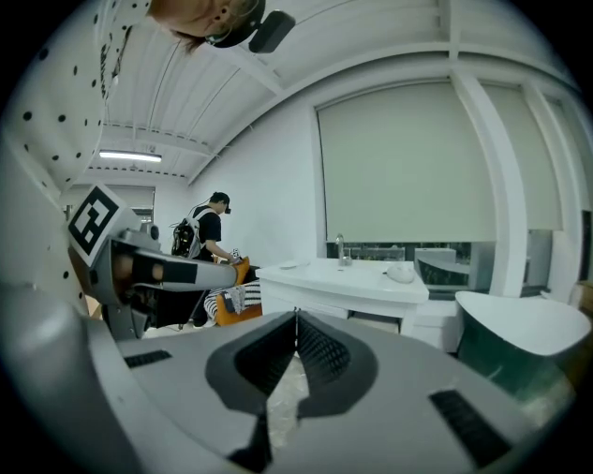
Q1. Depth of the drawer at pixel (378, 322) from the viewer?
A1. 587 millimetres

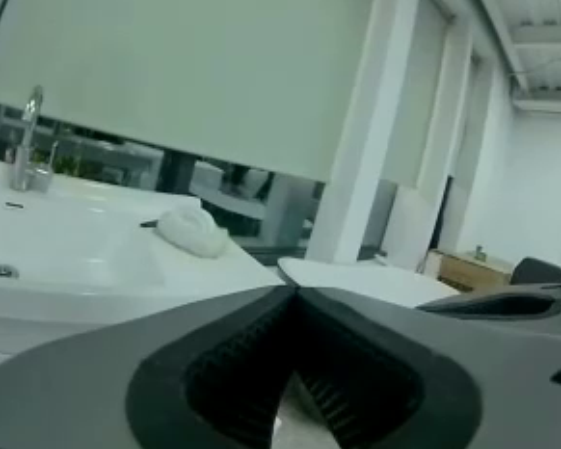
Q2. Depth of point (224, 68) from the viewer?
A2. 997 millimetres

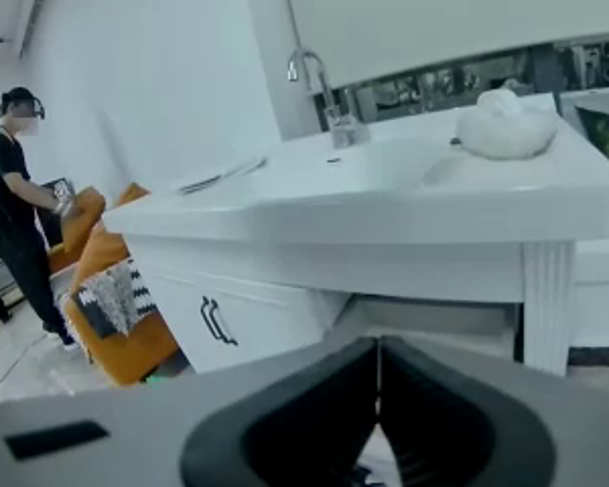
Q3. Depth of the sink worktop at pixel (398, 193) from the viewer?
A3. 257 millimetres

